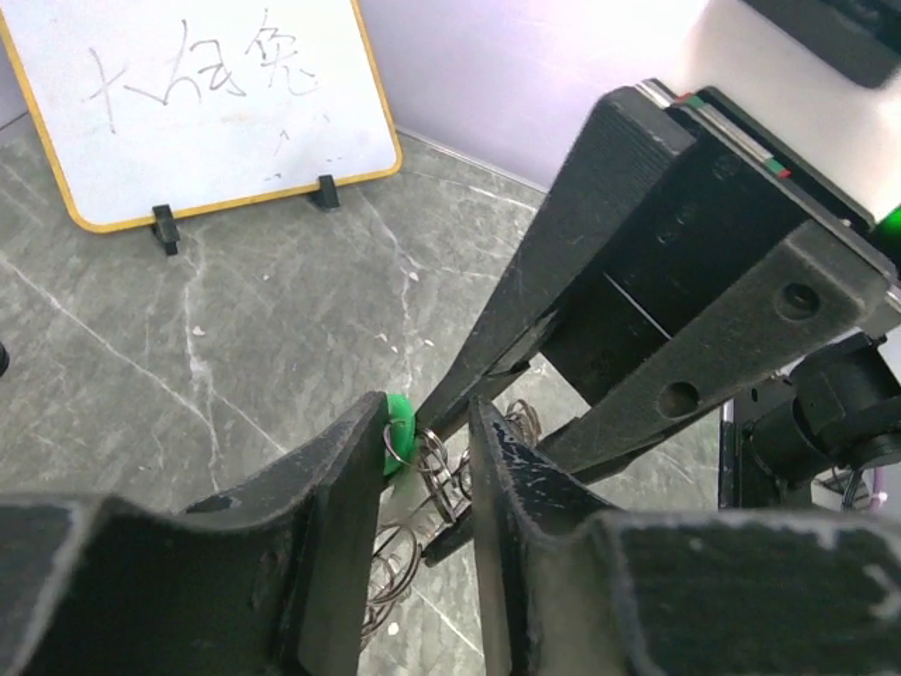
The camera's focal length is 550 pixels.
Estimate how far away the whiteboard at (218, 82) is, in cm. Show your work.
True span ≈ 29.6 cm
Edge pixels: (36, 120), (370, 52)
Span in the image = √((370 − 36)² + (120 − 52)²) = 341 px
Depth = focal length × true span / span in the image = 550 × 29.6 / 341 = 47.7 cm
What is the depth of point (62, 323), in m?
0.413
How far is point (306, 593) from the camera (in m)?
0.065
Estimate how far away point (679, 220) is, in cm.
13.4
